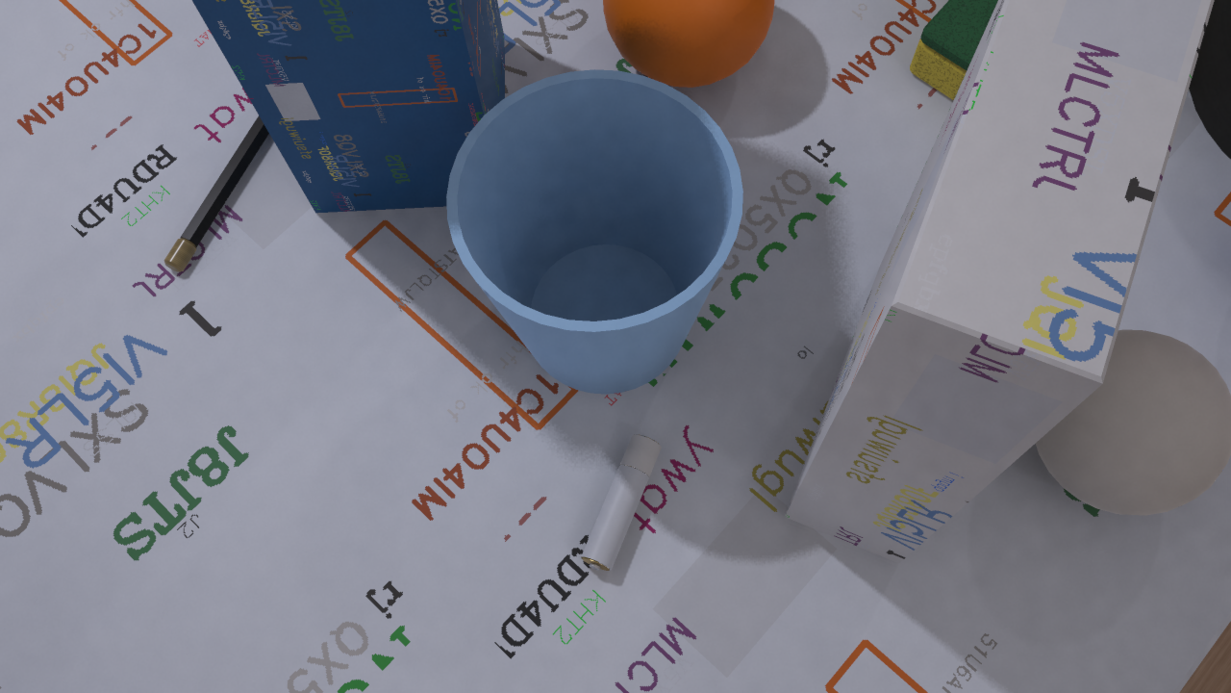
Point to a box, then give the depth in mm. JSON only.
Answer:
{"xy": [1003, 265], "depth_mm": 204}

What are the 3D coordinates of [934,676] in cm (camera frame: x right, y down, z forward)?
(9.8, 10.2, 34.4)

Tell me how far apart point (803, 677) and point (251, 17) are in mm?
252

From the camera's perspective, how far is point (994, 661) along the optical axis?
345mm

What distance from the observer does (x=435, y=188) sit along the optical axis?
395 millimetres

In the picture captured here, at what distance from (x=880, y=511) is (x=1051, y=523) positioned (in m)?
0.080

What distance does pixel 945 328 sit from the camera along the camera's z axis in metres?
0.202

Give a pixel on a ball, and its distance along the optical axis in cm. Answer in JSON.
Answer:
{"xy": [1144, 429], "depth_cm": 31.5}

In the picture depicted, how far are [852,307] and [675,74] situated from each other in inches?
4.07

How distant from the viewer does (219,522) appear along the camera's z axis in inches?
14.48

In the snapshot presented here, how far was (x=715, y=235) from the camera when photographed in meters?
0.329

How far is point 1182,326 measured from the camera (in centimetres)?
38.4

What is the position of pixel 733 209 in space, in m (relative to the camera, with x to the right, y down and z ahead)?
(0.033, -0.038, 0.307)

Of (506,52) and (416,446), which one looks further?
(506,52)

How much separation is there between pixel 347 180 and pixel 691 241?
124 mm

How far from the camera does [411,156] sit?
1.230 feet

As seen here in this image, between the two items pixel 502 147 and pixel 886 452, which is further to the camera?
pixel 502 147

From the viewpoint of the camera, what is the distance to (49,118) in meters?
0.427
